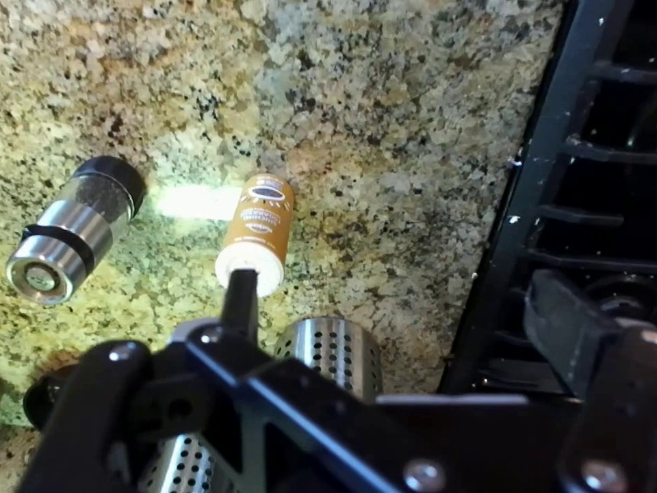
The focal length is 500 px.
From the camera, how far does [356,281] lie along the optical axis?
510 mm

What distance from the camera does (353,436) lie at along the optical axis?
0.254ft

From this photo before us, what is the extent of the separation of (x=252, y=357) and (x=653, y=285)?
0.489m

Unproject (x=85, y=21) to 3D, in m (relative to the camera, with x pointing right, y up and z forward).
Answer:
(-0.184, 0.170, 0.371)

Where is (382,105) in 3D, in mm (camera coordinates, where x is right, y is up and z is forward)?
(43, 113, 406)

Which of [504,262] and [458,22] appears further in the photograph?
[504,262]

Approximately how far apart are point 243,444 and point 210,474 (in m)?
0.492

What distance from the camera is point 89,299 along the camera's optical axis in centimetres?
53.2

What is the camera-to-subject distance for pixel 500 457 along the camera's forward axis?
85mm

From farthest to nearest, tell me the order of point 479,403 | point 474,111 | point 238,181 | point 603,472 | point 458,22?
1. point 238,181
2. point 474,111
3. point 458,22
4. point 479,403
5. point 603,472

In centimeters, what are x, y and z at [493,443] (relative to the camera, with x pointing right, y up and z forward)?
(2.8, -3.4, 8.8)

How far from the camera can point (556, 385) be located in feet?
1.938

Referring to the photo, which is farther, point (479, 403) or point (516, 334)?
point (516, 334)

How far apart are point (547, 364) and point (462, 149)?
0.286 metres

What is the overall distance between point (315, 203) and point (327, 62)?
0.125m

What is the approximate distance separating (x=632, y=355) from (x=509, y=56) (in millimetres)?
324

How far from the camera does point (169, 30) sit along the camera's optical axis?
37.4 cm

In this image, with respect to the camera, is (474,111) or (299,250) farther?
(299,250)

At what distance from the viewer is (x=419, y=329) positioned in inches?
21.54

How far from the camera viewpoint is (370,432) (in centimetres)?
7.8

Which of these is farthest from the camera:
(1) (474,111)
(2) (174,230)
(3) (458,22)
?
(2) (174,230)

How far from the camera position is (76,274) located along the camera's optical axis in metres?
0.340

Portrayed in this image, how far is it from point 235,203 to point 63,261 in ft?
0.545
